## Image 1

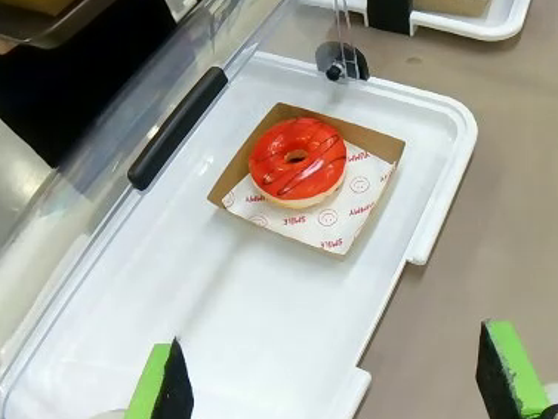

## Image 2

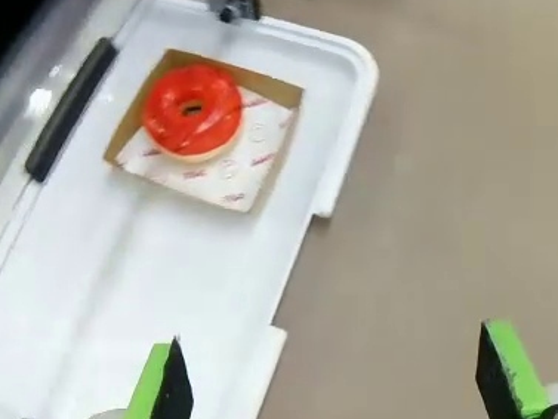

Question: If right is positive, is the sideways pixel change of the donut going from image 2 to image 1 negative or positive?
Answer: positive

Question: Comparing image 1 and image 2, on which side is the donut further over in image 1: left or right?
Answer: right

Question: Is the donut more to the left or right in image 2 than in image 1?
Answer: left

